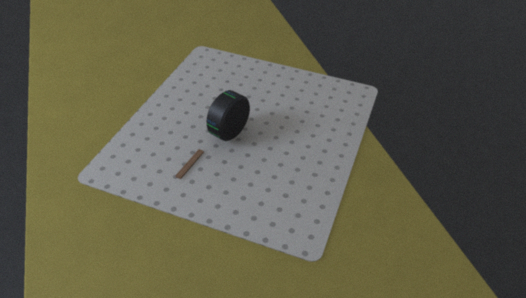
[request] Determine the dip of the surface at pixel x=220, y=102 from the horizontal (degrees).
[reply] 23
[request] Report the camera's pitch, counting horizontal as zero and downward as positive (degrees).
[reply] 44
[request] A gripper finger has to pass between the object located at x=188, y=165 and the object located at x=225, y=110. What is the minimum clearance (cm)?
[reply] 3.2
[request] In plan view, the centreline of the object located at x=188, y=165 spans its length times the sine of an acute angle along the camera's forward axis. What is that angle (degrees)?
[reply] 63
